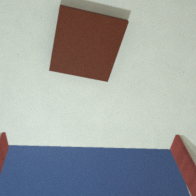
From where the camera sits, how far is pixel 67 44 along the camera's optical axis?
0.260 m

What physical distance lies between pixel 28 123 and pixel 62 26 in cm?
16.3

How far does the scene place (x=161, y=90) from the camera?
0.320 m

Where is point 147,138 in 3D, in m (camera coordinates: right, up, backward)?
(0.081, -0.068, -0.372)

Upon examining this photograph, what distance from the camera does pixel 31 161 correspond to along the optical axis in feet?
4.523

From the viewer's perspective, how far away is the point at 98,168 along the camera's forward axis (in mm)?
1461

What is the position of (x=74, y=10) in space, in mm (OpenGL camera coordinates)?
(-27, 96, -240)

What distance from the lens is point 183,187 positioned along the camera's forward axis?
1.648 metres

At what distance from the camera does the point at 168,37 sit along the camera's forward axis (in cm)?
27.9

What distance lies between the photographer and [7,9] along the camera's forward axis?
239 mm

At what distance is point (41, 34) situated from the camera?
0.849 feet

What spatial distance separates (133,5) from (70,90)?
13.1 centimetres

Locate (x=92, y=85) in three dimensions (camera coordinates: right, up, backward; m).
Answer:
(-0.008, 0.017, -0.305)

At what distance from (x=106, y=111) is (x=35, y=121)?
0.111 m

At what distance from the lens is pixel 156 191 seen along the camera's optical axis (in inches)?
65.16
